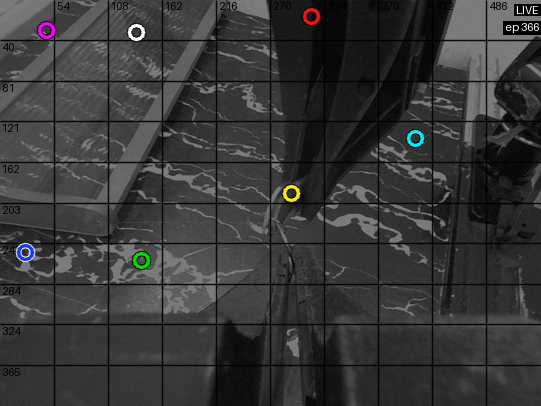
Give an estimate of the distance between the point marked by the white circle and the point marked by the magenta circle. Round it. approx. 5in
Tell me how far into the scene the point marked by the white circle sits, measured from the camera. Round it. approx. 23in
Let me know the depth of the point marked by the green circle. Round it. approx. 13in
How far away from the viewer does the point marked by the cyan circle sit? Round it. approx. 18in
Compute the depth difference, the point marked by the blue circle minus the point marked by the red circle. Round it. approx. 8in
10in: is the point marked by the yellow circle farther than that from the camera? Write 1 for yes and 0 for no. 0
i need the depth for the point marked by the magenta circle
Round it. approx. 22in
